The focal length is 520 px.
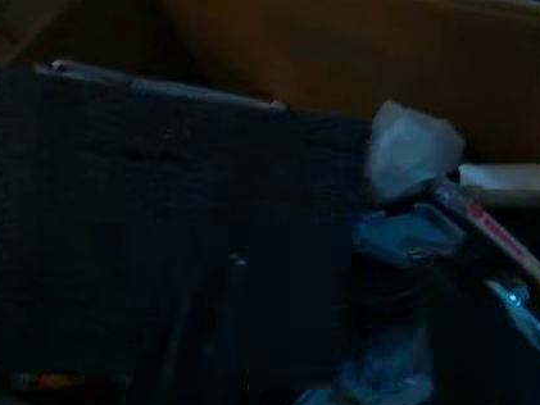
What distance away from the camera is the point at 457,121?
0.311 m

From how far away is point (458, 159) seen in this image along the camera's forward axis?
292mm

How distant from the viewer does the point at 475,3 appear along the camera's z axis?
249 millimetres

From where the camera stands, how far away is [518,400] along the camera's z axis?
68 mm

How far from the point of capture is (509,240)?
0.247 m

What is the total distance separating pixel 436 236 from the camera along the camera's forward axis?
0.813 feet

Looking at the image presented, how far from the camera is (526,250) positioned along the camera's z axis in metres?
0.249

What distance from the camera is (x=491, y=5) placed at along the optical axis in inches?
9.67

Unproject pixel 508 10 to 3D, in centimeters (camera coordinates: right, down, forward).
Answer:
(11.4, -9.2, 24.3)

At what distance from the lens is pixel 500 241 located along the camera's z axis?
0.245m
